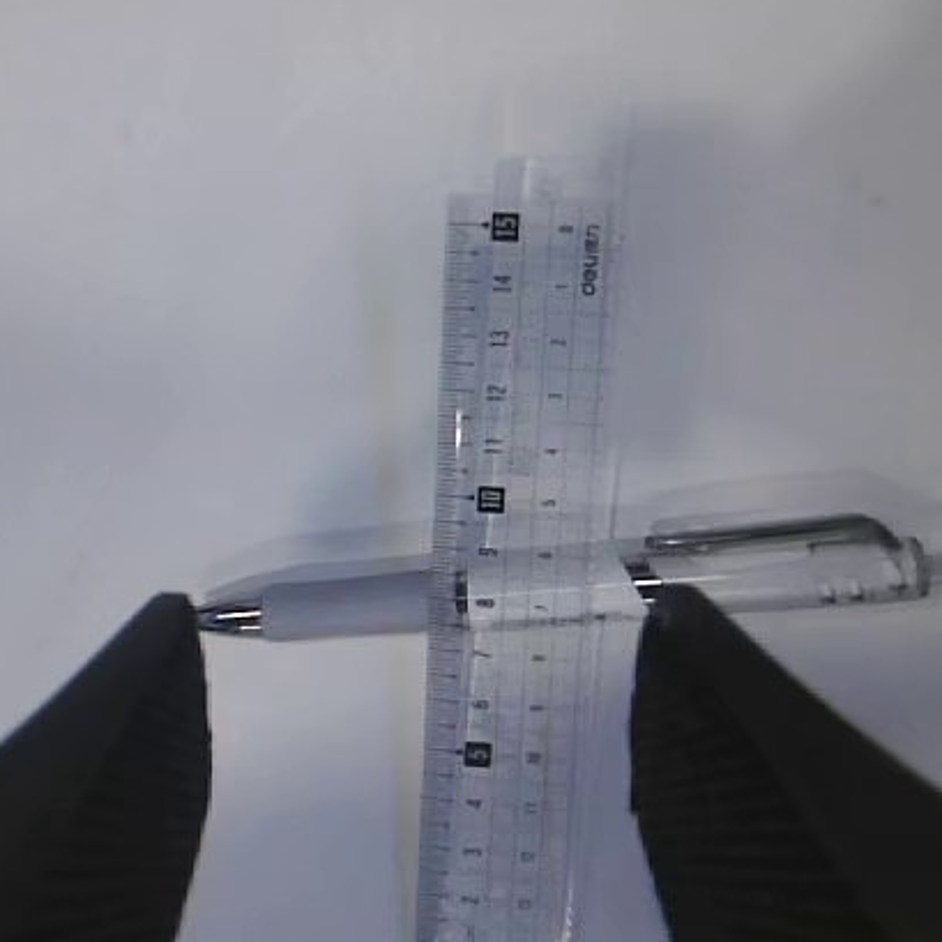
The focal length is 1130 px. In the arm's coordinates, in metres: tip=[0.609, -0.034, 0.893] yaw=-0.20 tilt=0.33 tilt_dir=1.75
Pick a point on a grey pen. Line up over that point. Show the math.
Grey pen: pixel (841, 556)
Where the gripper would land: (466, 462)
Error right in the picture ≈ 0.070 m
Error up in the picture ≈ -0.016 m
Picture right, in the arm's axes = (cos(yaw), sin(yaw)) = (cos(-0.20), sin(-0.20)) = (0.980, -0.199)
Picture up, in the arm's axes = (-sin(yaw), cos(yaw)) = (0.199, 0.980)
Move = error right × picture right + error up × picture up = 0.070 × (0.980, -0.199) + (-0.016) × (0.199, 0.980) = (0.065, -0.030) m
New position = tip + move = (0.609, -0.034) + (0.065, -0.030) = (0.674, -0.064) m
Length of the move = √(0.065² + (-0.030)²) = 0.072 m
Lined up before moving (within 0.02 m)? 0.072 ≥ 0.02, so no
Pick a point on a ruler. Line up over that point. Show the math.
Ruler: pixel (528, 249)
Where the gripper would land: (466, 462)
Error right in the picture ≈ 0.011 m
Error up in the picture ≈ 0.039 m
Picture right, in the arm's axes = (cos(yaw), sin(yaw)) = (cos(-0.20), sin(-0.20)) = (0.980, -0.199)
Picture up, in the arm's axes = (-sin(yaw), cos(yaw)) = (0.199, 0.980)
Move = error right × picture right + error up × picture up = 0.011 × (0.980, -0.199) + 0.039 × (0.199, 0.980) = (0.019, 0.036) m
New position = tip + move = (0.609, -0.034) + (0.019, 0.036) = (0.628, 0.002) m
Length of the move = √(0.019² + 0.036²) = 0.041 m
Lined up before moving (within 0.02 m)? 0.041 ≥ 0.02, so no
